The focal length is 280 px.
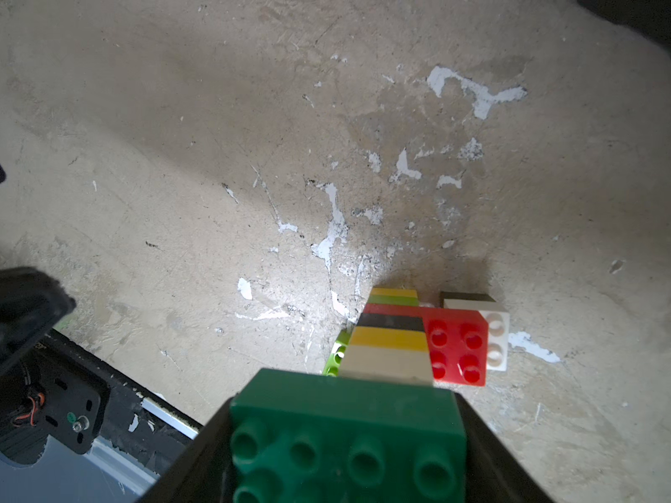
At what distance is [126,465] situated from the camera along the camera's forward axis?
0.273m

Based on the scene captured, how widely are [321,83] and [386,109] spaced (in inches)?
1.96

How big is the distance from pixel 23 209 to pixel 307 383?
35.3cm

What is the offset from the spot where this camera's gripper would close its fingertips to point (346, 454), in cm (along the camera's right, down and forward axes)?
(0.1, -0.2, -2.3)

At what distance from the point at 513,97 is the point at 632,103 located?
0.212ft

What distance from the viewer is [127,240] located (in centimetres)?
25.2

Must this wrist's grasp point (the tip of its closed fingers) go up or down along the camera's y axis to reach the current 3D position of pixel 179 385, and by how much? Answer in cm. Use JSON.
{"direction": "down", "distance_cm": 6.1}

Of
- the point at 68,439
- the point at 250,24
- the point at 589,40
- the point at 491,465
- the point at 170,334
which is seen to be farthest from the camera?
the point at 68,439

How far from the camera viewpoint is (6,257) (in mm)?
287

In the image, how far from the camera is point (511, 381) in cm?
19.3

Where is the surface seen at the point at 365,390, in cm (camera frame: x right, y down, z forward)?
(0.9, 3.8, 8.4)

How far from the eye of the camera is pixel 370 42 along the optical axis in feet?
0.627

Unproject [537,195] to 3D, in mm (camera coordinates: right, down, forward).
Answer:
(129, -33, 179)

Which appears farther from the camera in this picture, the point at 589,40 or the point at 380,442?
the point at 589,40

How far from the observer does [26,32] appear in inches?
9.98

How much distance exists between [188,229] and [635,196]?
311mm

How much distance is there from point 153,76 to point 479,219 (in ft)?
0.888

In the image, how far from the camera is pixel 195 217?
235mm

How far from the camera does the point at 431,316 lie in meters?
0.148

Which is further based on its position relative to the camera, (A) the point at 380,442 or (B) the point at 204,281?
(B) the point at 204,281

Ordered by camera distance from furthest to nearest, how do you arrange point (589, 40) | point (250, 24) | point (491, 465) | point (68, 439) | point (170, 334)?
point (68, 439) → point (170, 334) → point (250, 24) → point (589, 40) → point (491, 465)

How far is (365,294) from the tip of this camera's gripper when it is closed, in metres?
0.118

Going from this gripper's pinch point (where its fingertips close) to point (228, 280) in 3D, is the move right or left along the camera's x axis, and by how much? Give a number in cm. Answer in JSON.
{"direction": "left", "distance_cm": 9.0}

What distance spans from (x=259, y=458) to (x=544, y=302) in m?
0.192

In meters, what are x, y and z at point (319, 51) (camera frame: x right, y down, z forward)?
(-0.011, -0.132, 0.199)

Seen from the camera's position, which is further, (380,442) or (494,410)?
(494,410)

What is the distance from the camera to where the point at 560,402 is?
0.188 metres
